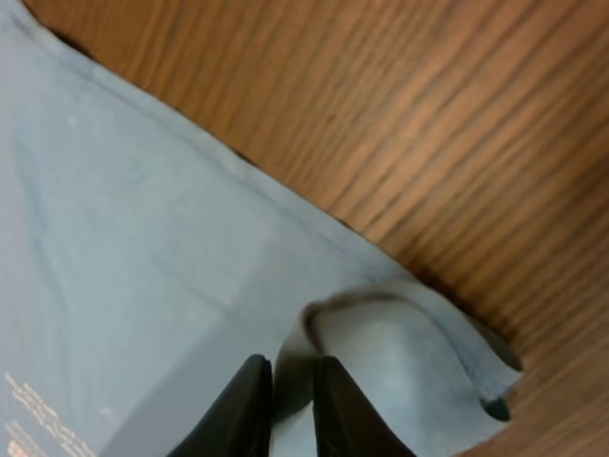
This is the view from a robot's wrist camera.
1. Looking at this photo, is the spot at column 305, row 76 farther from the camera than the spot at column 538, row 136?
Yes
2. need distance the spot at column 20, row 37 to the spot at column 305, row 76
[millimetres]
193 millimetres
3. Quick one: depth of the spot at column 230, row 80, in millimetres?
187 millimetres
4. What's the camera depth reading for the spot at column 557, row 86, in millimetres?
137 millimetres
5. How far does the camera sit from the spot at column 458, row 396, in millimetres?
164 millimetres
6. How far into the scene is the spot at column 20, row 37, counting from the camera, in millimetres?
241 millimetres
